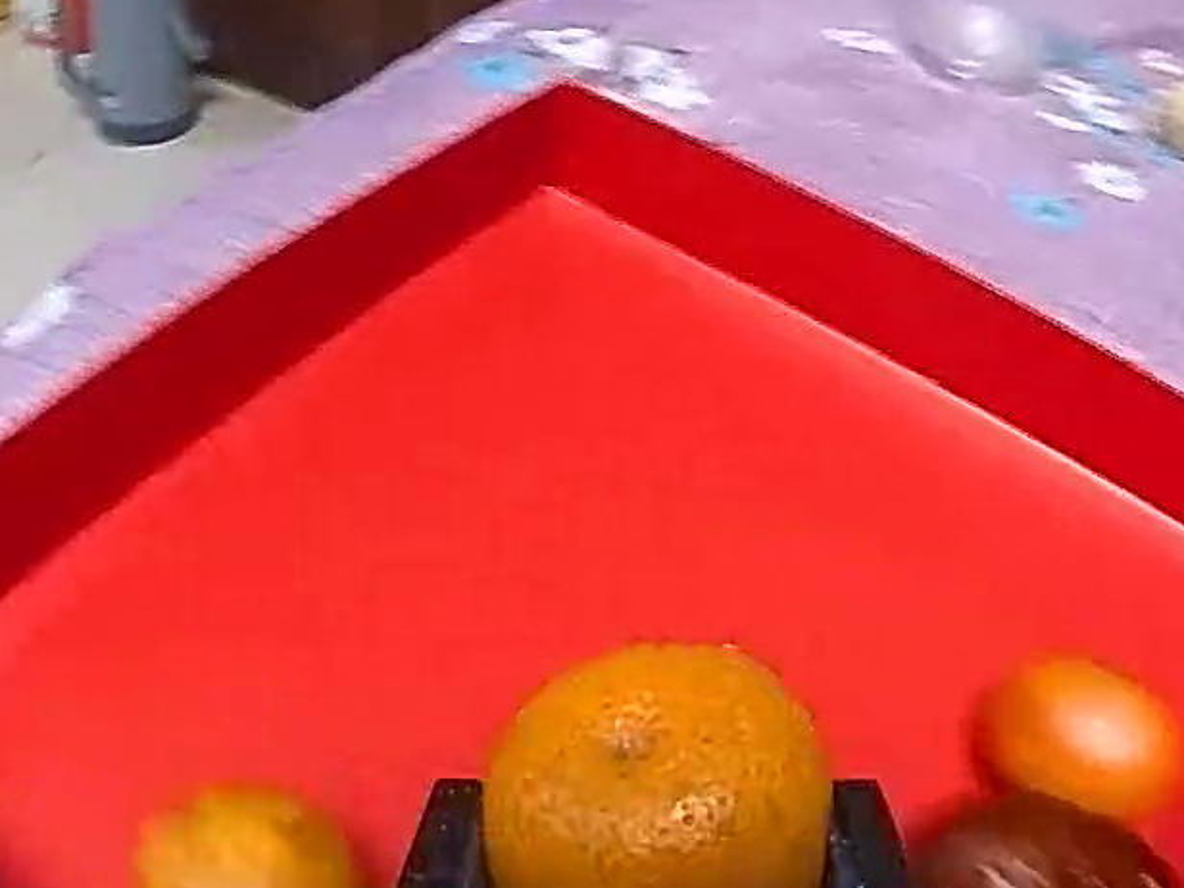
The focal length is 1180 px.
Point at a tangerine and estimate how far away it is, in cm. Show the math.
Pixel: (664, 748)
Edge pixels: (483, 817), (827, 817)
Apparent size = 827 − 483 = 344 px
Actual size ≈ 3.2 cm
Distance from the camera = focal length × actual size ÷ apparent size = 1180 × 3.2 ÷ 344 = 11.0 cm
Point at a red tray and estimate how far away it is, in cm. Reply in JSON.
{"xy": [198, 439], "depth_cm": 22.7}
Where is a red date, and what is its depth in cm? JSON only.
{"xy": [1058, 885], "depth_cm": 17.0}
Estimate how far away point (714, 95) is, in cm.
36.4
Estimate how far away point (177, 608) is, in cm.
20.2
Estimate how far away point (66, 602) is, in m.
0.197
